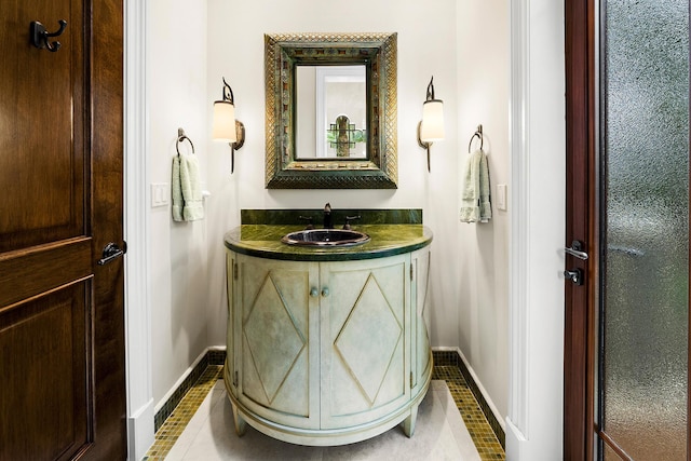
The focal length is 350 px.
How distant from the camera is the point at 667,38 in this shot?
88 centimetres

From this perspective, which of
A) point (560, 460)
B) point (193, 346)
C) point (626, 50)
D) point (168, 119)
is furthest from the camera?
point (193, 346)

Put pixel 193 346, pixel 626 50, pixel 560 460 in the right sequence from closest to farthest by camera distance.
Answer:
pixel 626 50 < pixel 560 460 < pixel 193 346

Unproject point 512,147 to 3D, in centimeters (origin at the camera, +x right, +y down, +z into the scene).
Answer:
(64, -32, 134)

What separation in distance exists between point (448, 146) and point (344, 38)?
919 millimetres

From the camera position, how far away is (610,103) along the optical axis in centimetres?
108

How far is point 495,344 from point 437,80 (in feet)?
5.15

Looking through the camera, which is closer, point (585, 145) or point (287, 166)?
point (585, 145)

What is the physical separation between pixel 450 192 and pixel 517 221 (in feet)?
2.87

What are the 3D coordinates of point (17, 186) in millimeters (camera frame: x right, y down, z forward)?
(-875, -118, 932)

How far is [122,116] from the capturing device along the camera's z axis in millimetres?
1343

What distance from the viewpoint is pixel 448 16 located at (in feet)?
7.06

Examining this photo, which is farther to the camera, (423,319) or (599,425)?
(423,319)

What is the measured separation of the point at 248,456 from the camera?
58.9 inches

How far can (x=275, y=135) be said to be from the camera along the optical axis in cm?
216

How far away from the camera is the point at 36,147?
980 millimetres

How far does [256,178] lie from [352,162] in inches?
24.2

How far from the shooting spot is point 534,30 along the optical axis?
1.27 meters

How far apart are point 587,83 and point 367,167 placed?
3.99 ft

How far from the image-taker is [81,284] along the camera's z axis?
1.18m

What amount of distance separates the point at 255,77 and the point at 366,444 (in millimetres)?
2108

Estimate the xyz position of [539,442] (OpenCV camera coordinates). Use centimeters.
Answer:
(73, 80, 132)
